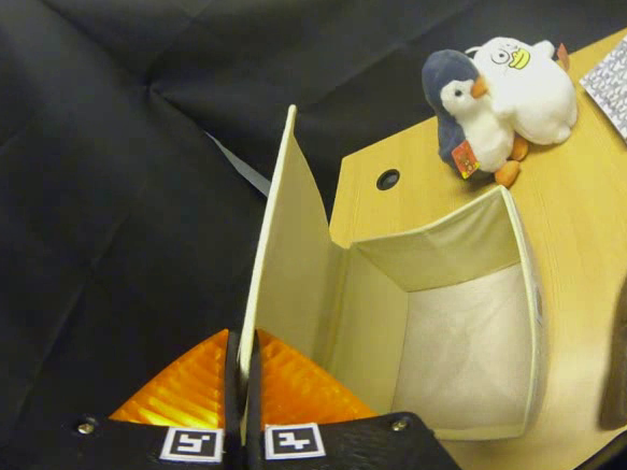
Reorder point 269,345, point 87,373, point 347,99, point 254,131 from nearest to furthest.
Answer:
point 269,345 < point 87,373 < point 347,99 < point 254,131

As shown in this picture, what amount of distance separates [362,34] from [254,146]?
47.5 cm

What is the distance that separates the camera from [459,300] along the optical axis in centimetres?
44.6

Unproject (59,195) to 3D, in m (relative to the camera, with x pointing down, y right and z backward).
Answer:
(-0.084, -0.531, -0.601)

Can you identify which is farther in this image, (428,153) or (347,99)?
(347,99)

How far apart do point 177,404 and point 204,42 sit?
0.873 metres

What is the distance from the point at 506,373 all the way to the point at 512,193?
298mm

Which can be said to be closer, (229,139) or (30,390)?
(30,390)

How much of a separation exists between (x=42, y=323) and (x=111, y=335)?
15.6 cm

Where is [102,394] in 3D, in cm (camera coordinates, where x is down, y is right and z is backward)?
(41.6, -42.2, -59.1)

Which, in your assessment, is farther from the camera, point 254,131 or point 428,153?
point 254,131

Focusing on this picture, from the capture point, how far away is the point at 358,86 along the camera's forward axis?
0.762m

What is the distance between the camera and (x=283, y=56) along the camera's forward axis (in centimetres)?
72.0

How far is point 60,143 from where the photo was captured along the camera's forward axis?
1.998 feet

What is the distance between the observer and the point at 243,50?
0.711 metres

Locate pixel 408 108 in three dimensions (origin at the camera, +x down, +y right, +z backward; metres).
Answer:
(-0.341, 0.243, -0.789)

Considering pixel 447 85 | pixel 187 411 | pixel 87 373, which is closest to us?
pixel 187 411

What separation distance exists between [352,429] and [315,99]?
0.853 m

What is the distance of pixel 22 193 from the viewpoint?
534mm

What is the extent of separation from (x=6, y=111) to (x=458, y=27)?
3.356ft

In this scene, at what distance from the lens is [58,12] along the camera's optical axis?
59.3cm

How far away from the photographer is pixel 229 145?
971 millimetres

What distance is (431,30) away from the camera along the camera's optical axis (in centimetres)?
61.1
